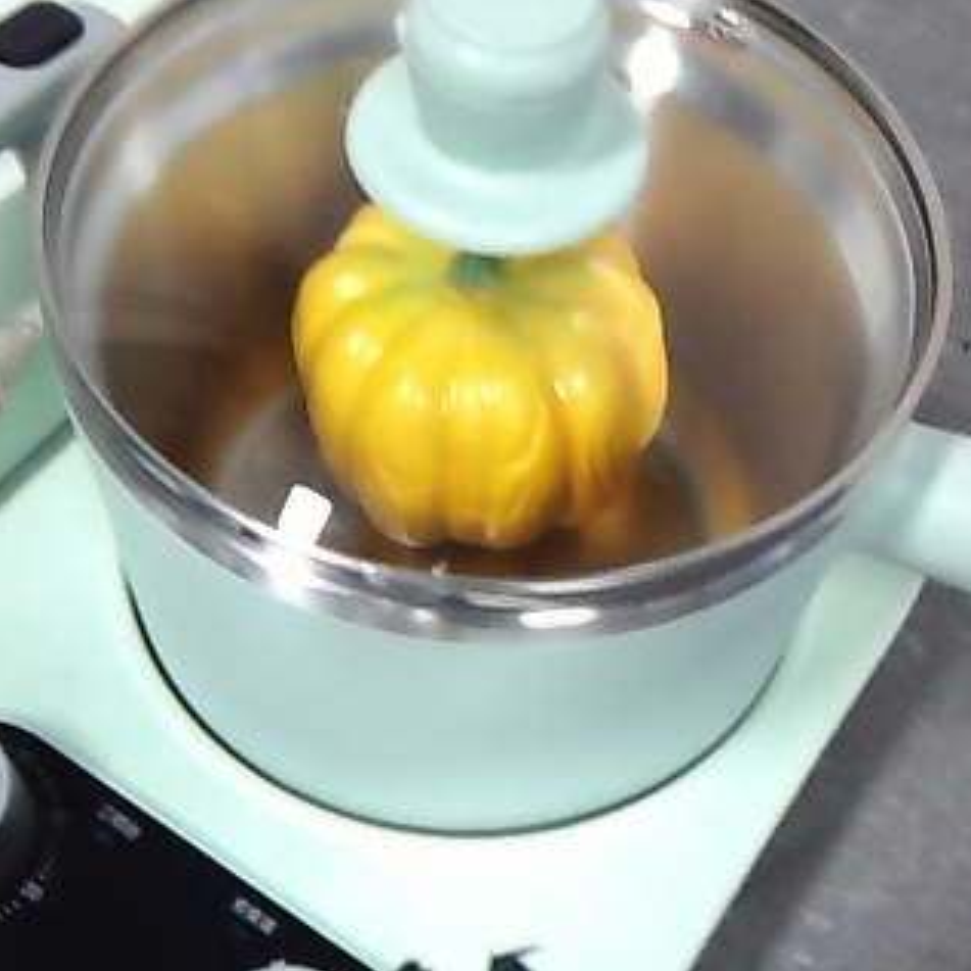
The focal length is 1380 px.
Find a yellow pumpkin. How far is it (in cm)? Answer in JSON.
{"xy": [482, 390], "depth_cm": 27.4}
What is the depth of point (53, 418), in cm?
31.5
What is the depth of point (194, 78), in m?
0.26
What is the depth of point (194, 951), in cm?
26.3
